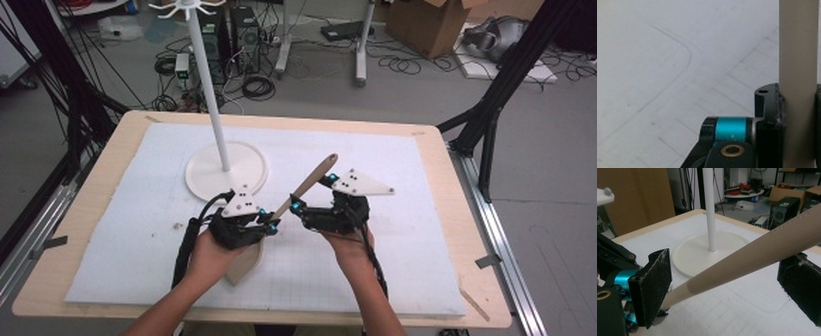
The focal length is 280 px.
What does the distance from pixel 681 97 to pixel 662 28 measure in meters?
0.096

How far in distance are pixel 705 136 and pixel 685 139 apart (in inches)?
5.16

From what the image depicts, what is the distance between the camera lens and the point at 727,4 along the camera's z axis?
0.313 m

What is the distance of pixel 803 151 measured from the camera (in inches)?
3.55

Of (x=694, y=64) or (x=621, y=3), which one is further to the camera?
(x=621, y=3)

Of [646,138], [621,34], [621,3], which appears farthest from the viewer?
[621,3]

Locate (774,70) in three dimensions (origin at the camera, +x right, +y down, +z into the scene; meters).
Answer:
(0.058, -0.012, 0.241)

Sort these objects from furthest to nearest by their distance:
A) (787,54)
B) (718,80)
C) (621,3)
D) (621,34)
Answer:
(621,3), (621,34), (718,80), (787,54)

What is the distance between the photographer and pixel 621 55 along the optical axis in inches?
11.23

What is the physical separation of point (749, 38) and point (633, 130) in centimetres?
13.3

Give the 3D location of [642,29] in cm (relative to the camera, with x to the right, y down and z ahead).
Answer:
(-6.5, -5.5, 30.5)

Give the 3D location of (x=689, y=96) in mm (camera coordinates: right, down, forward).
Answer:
(-15, 10, 240)

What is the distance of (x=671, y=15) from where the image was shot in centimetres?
31.4

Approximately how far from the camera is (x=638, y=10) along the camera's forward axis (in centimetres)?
32.8

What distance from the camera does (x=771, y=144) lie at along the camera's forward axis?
7.4cm

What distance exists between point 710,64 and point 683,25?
6.6 cm

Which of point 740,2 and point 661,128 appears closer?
point 661,128

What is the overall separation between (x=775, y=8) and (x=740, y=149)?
255mm

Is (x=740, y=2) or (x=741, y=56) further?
(x=740, y=2)

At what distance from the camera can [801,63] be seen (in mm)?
84

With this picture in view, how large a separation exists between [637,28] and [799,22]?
0.247 meters

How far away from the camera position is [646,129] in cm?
22.6

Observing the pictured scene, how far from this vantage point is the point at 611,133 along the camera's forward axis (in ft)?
0.753
